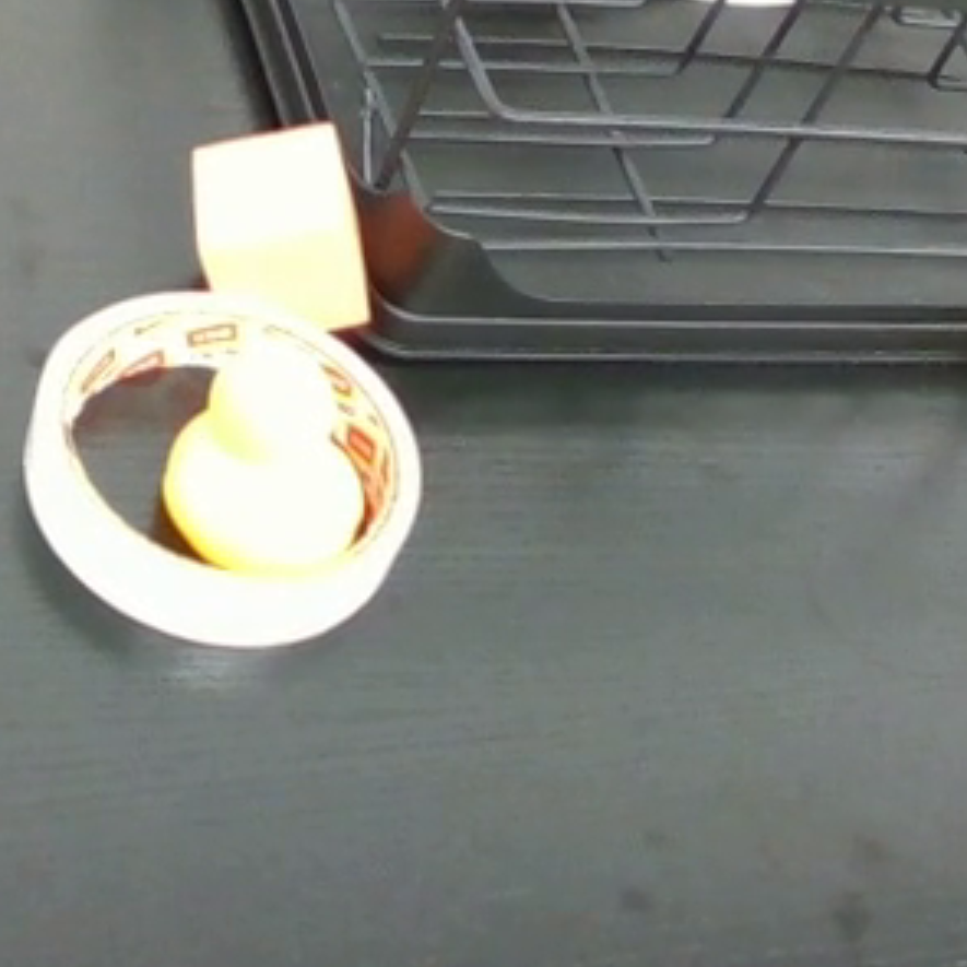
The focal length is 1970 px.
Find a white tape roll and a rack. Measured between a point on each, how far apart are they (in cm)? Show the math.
White tape roll: at (145, 335), depth: about 49.7 cm
Rack: at (526, 162), depth: about 55.9 cm
Gap in the image plane: about 11.6 cm
Depth gap = 55.9 - 49.7 = 6.2 cm
Distance = sqrt(gap in the image plane^2 + depth gap^2) = sqrt(11.6^2 + 6.2^2) = 13.2 cm
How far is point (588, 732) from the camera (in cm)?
47.5
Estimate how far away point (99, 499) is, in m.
0.474
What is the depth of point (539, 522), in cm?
51.1
